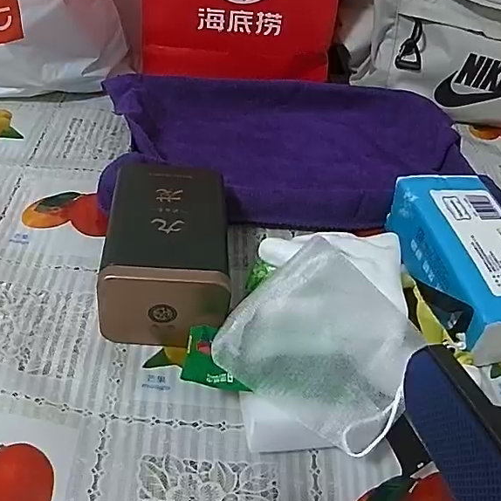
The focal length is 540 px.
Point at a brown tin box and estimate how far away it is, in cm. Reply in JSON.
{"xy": [165, 257], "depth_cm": 32.7}
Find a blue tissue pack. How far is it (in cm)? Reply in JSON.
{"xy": [475, 257], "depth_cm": 34.3}
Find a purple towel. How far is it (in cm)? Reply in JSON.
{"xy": [296, 144], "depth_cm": 55.1}
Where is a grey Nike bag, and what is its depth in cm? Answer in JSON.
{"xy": [462, 52], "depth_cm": 57.9}
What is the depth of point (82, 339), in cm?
34.7
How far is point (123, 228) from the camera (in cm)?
34.7
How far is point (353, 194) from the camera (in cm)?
43.2
